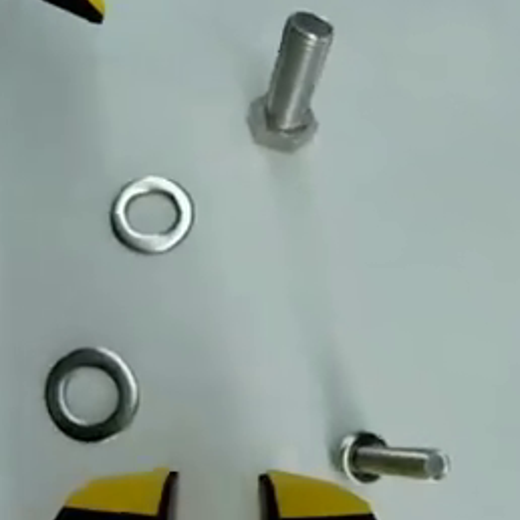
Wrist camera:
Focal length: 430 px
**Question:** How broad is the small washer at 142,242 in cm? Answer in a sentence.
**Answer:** The width of the small washer at 142,242 is 3.4 centimeters.

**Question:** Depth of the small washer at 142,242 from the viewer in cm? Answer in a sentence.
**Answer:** The small washer at 142,242 appears at a camera distance of 17.3 centimeters.

